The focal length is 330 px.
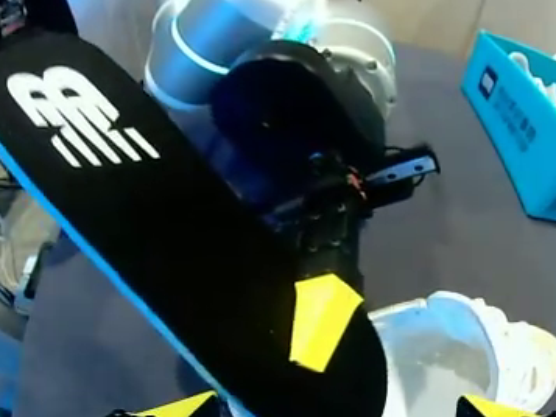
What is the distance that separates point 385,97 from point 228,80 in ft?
0.423

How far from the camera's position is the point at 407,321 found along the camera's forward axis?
0.577 feet

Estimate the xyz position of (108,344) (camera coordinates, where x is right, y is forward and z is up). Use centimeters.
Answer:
(-17.9, 28.2, -12.4)

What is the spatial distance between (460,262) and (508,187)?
17.9 cm

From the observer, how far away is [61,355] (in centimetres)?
27.5

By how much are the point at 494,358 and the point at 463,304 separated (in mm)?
30

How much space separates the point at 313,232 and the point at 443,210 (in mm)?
273

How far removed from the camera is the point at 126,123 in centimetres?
10.4

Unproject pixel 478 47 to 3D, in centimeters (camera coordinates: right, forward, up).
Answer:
(35.1, 48.8, 33.3)

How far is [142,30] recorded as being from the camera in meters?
1.709

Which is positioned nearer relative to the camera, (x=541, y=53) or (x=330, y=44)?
(x=330, y=44)

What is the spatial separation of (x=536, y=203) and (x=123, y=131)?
45.7cm

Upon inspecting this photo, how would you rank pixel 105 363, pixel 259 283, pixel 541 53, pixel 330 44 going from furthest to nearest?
pixel 541 53 > pixel 105 363 > pixel 330 44 > pixel 259 283

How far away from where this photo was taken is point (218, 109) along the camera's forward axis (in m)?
0.173

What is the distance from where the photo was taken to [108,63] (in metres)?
0.110

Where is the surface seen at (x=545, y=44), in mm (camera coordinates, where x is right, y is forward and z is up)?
(1323, 1169, 1009)

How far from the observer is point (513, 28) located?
1.228 metres

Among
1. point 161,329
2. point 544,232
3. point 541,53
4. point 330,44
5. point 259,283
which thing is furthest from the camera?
point 541,53

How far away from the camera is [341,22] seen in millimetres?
256

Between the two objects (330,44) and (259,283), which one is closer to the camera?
(259,283)

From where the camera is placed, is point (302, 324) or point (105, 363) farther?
point (105, 363)

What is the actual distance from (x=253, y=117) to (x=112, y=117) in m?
0.084

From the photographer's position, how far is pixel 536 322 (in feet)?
0.842
